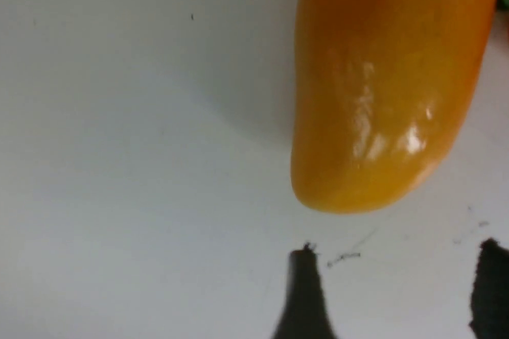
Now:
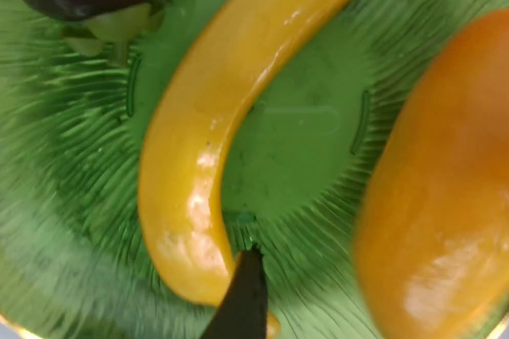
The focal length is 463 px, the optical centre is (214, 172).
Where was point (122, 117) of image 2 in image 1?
out of view
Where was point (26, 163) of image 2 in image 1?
out of view
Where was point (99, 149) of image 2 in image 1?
out of view
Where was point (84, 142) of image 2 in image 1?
out of view
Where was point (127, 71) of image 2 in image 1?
out of view
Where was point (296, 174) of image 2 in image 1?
out of view
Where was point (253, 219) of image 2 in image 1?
out of view
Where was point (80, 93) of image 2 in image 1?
out of view
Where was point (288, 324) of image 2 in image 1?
out of view
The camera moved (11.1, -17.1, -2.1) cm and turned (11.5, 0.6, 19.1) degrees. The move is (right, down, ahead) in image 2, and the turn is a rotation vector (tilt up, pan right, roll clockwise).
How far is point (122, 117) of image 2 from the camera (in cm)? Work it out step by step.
Match in image 1: out of view, so can't triangulate
Depth by eye: about 20.2 cm
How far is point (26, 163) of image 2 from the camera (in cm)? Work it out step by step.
Match in image 1: out of view, so can't triangulate
Depth by eye: about 19.4 cm
